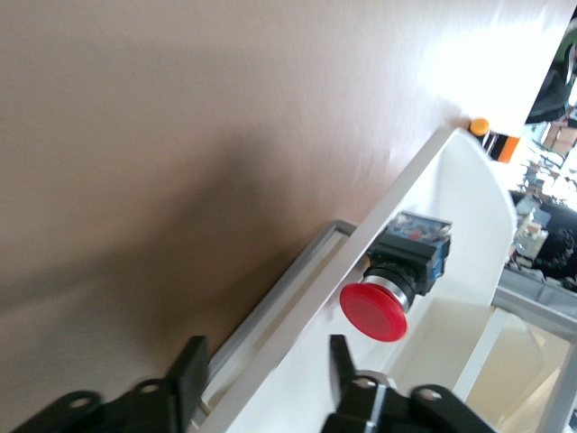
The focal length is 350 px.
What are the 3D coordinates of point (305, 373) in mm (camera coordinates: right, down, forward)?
(9, 101, 231)

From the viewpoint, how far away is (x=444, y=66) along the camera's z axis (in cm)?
53.8

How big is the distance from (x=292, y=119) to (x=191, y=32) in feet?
0.41

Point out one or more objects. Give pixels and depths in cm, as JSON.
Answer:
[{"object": "button", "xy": [375, 310], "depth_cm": 19.7}]

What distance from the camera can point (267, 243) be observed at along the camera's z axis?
1.233 ft

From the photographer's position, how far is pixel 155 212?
257 mm

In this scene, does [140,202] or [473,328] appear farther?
[473,328]

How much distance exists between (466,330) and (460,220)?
0.408ft

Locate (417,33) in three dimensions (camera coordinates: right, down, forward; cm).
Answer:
(15.9, -23.5, 43.6)

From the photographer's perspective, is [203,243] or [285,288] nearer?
[203,243]

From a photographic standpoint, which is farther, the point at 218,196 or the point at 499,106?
the point at 499,106

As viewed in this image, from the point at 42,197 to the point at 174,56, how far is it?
115 millimetres

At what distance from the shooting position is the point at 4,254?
0.637ft

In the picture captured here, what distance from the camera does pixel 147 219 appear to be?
10.01 inches

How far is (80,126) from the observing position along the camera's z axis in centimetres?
19.7

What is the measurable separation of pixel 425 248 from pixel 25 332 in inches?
10.01

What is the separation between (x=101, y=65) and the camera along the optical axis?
192 mm

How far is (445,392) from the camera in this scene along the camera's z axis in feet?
0.34
